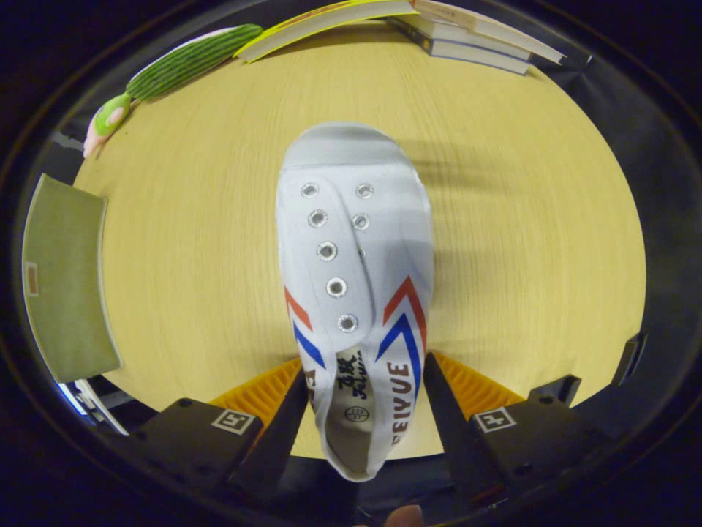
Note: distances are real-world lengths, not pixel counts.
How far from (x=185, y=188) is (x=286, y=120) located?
10.9 centimetres

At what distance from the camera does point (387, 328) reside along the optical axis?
0.09 metres

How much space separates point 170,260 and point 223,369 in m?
0.11

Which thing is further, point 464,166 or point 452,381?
point 464,166

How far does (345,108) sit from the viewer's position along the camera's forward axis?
15.2 centimetres

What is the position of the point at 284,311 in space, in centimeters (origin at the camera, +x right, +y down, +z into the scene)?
(-4.1, 3.3, 13.8)

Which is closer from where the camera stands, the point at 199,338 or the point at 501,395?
the point at 501,395

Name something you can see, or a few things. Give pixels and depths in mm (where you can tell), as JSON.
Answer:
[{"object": "white canvas shoe", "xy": [354, 256], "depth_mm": 88}, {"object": "cactus", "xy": [186, 62]}, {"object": "green box", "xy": [67, 278]}]

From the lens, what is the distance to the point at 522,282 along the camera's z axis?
123 mm

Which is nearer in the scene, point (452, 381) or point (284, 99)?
point (452, 381)

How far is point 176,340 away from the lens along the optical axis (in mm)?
143

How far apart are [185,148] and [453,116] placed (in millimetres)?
258

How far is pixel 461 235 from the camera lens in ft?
0.43

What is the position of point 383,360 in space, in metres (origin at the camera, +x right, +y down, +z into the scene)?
(0.013, 0.046, 0.089)

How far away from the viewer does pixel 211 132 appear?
167 mm

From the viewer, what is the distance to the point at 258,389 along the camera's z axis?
98 millimetres

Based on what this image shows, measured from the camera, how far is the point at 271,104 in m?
0.16

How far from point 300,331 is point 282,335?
0.175 ft
